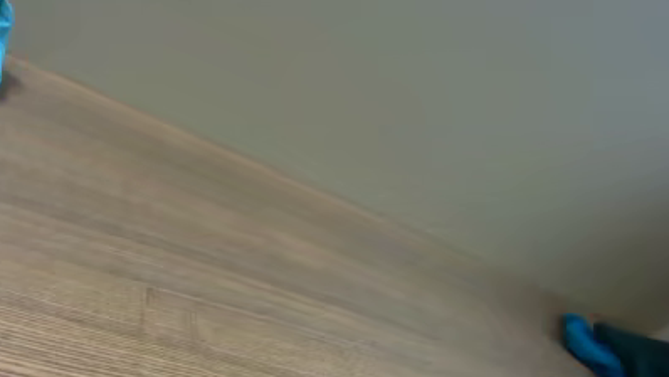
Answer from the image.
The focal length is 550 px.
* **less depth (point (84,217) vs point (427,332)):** point (84,217)
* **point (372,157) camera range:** 0.683m
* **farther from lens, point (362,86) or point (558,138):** point (558,138)
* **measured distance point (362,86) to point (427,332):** 0.274m
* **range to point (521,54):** 0.644m
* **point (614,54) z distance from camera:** 0.671m
